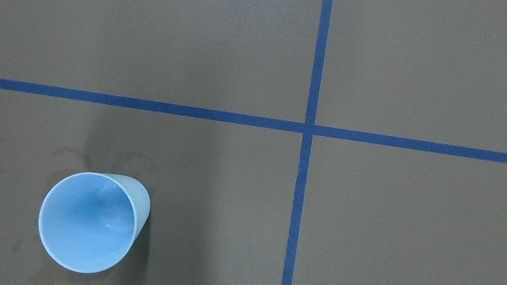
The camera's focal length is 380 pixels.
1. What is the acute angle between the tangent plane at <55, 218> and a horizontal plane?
80 degrees
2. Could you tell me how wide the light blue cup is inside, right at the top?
2.8 in
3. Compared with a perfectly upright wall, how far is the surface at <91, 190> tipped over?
12 degrees
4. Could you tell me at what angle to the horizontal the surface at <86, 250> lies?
87 degrees
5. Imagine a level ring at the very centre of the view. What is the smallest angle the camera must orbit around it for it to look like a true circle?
2 degrees
